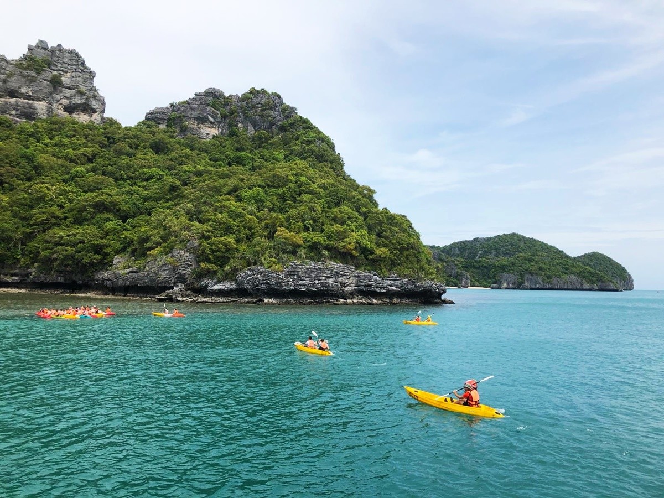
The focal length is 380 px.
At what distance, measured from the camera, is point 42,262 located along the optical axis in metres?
66.7

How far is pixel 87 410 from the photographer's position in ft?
53.6

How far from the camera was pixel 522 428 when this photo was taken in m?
16.4

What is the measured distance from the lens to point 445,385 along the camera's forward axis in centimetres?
2189

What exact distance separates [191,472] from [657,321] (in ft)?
252

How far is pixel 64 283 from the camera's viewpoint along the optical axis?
234ft

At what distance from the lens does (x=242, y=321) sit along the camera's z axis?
4341 cm

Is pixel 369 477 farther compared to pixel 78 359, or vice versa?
pixel 78 359

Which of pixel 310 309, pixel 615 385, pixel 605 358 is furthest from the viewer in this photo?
pixel 310 309

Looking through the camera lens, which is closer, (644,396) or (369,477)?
(369,477)

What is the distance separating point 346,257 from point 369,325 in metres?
28.0

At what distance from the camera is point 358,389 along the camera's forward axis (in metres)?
21.1

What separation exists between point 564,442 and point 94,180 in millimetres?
90672

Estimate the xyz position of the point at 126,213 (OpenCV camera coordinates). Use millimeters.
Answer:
(-42280, -7246, 77688)

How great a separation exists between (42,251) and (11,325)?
121 ft

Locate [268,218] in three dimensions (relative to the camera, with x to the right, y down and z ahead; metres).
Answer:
(-12.08, -5.75, 71.81)

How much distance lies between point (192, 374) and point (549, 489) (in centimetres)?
1858

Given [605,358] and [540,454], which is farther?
[605,358]

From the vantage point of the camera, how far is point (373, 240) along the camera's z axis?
75.4 metres

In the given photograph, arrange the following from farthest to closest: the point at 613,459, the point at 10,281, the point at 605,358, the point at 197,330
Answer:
the point at 10,281 → the point at 197,330 → the point at 605,358 → the point at 613,459

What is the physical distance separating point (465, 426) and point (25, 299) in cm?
6572

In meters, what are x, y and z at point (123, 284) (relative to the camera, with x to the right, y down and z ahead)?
(-36.57, 6.17, 66.12)

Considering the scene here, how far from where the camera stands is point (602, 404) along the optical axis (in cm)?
1969
